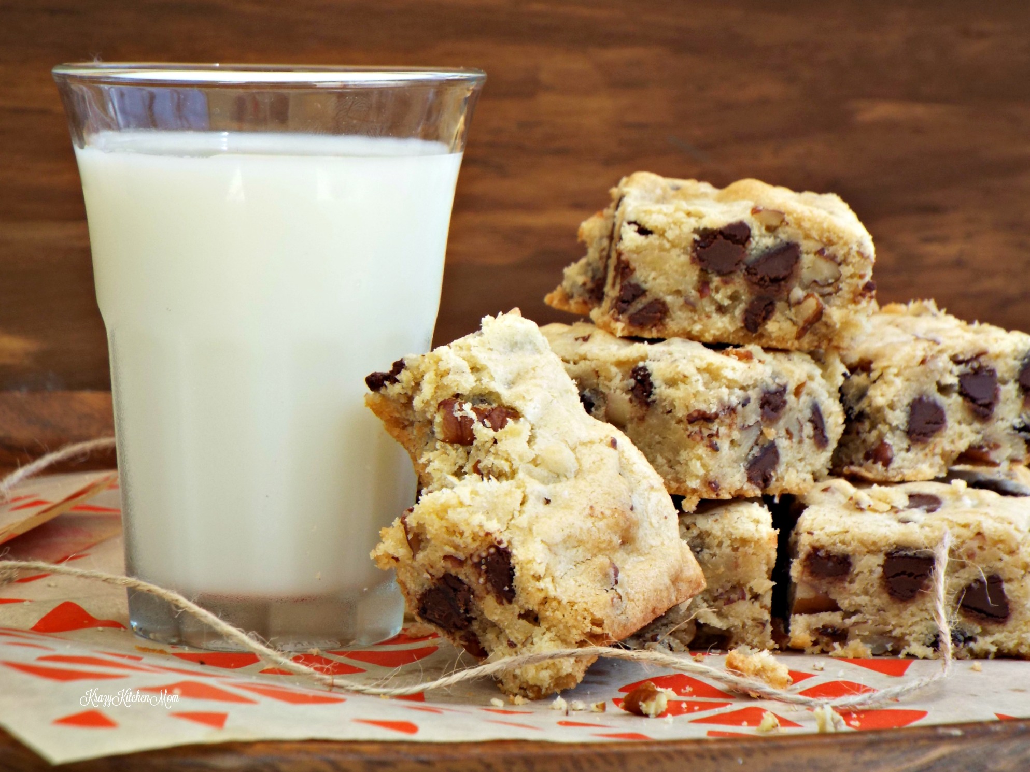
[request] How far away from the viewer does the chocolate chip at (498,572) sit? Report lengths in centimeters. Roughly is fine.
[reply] 28
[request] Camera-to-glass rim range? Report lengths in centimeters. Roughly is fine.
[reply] 29
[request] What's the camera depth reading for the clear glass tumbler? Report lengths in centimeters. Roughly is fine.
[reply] 30
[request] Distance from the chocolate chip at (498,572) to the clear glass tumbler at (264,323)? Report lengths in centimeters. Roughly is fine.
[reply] 6
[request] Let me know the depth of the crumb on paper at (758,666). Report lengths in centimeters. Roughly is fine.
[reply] 30
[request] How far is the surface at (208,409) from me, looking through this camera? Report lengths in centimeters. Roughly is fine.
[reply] 30
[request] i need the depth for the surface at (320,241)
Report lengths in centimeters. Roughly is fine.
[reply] 30
